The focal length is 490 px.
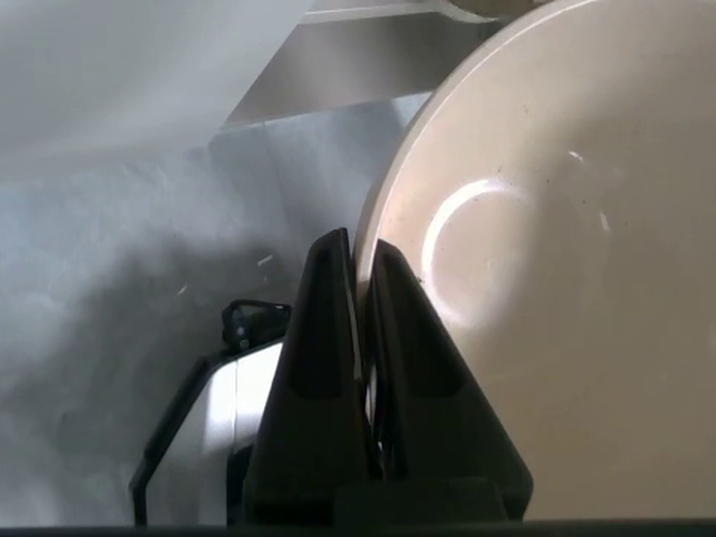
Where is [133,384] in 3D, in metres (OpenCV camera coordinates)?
(-0.322, 0.165, 0.672)

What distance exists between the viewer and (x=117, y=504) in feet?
2.237

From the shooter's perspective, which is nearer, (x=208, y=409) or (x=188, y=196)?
(x=208, y=409)

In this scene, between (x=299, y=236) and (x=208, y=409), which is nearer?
(x=208, y=409)

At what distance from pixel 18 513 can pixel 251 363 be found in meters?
0.443

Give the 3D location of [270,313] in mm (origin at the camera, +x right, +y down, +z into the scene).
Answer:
(-101, 52, 550)

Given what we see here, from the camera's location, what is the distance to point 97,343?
64.3 cm

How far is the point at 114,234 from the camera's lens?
0.636 meters

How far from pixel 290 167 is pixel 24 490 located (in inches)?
23.44

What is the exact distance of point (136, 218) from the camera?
648 millimetres

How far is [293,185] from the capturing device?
762 mm

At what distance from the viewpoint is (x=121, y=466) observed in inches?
26.82

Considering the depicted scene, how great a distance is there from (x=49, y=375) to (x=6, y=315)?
0.097 m

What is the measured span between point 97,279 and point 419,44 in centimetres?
56.9

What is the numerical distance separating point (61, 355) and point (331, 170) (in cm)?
47.9

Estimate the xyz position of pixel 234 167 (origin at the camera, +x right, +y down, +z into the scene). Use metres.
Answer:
(-0.183, -0.148, 0.712)

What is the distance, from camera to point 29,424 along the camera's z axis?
619mm

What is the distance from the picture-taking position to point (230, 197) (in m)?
0.713

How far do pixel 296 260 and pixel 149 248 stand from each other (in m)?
0.227

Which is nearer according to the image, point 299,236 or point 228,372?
point 228,372

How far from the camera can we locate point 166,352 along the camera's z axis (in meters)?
0.691
